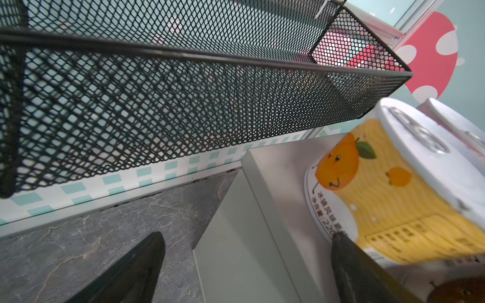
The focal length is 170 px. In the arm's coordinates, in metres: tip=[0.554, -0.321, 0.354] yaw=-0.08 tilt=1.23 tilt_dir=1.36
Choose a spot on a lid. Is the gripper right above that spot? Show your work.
Lid: pixel (421, 140)
Where the gripper would land: (184, 294)
Offset right in the picture ≈ 0.062 m
Offset up in the picture ≈ 0.028 m
Picture right, in the arm's axes = (cos(yaw), sin(yaw)) = (cos(-0.08), sin(-0.08)) = (0.997, -0.080)
Picture up, in the arm's axes = (-sin(yaw), cos(yaw)) = (0.080, 0.997)
Move = offset right × picture right + offset up × picture up = 0.062 × (0.997, -0.080) + 0.028 × (0.080, 0.997) = (0.064, 0.023) m
Goal = tip + move = (0.554, -0.321) + (0.064, 0.023) = (0.618, -0.298) m
Distance to move = √(0.064² + 0.023²) = 0.068 m
Lined up (within 0.02 m)? 0.068 ≥ 0.02, so no
